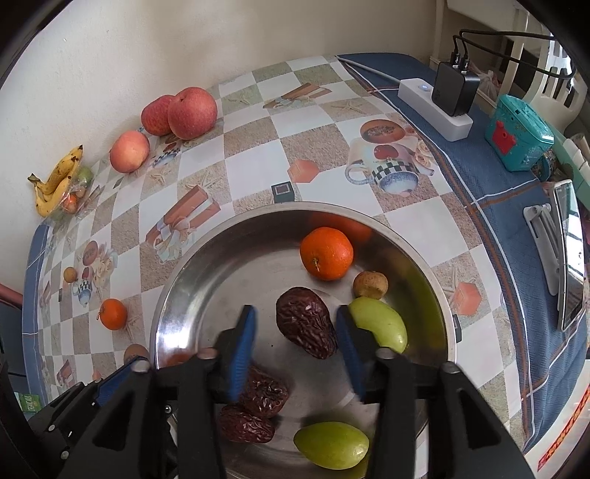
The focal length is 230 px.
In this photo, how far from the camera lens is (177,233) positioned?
227 mm

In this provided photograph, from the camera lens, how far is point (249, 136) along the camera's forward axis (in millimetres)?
251

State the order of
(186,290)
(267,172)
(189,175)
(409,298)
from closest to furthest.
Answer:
(409,298) < (186,290) < (267,172) < (189,175)

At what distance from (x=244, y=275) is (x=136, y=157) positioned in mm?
281

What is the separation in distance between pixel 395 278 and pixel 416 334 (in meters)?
0.048

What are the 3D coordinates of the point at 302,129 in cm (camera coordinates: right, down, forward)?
(1.1, -14.4, 23.7)

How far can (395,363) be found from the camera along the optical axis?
6.8cm

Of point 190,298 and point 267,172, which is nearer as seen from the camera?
point 190,298

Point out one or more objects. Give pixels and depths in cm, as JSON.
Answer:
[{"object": "power strip", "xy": [435, 103], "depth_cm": 20.5}, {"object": "steel bowl", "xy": [228, 258], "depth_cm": 19.3}, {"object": "small brown fruit", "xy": [370, 285], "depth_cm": 15.6}]

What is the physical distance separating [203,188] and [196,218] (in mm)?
37

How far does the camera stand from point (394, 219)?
0.192 meters

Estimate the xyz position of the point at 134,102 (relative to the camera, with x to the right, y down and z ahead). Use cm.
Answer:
(-33.2, -31.6, 30.5)

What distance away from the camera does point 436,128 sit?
22.6cm

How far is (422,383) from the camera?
0.063 m

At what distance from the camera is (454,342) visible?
0.390 ft

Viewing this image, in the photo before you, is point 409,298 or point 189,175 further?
point 189,175

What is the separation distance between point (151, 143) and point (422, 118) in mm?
452

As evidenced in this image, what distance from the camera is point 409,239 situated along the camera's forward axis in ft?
0.603
